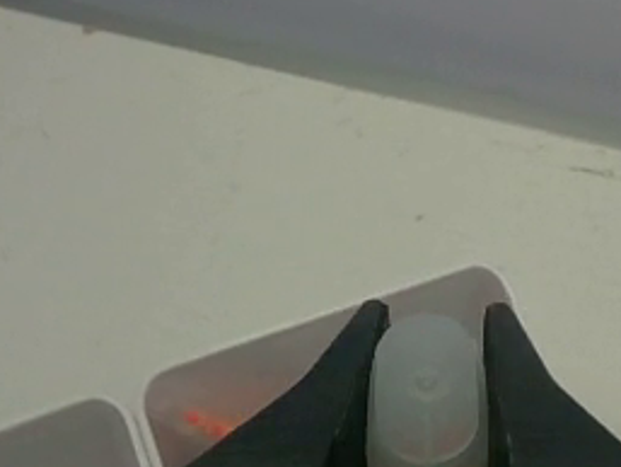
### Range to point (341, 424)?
It's 0.098 m away.

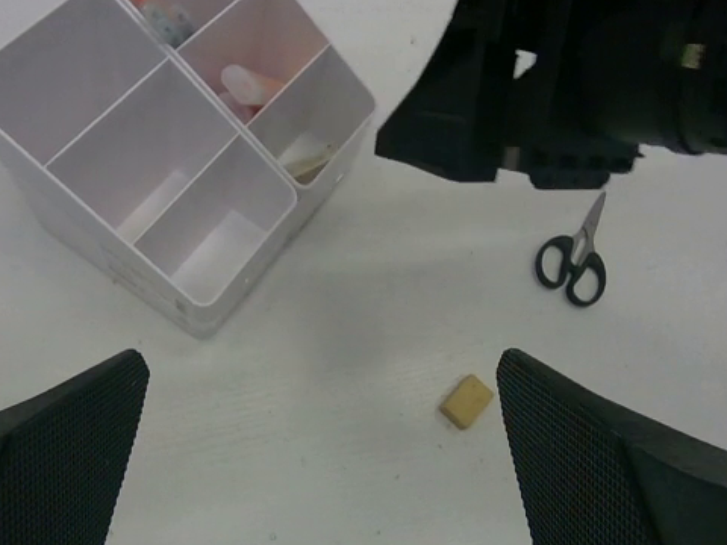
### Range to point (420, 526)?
It's 0.369 m away.

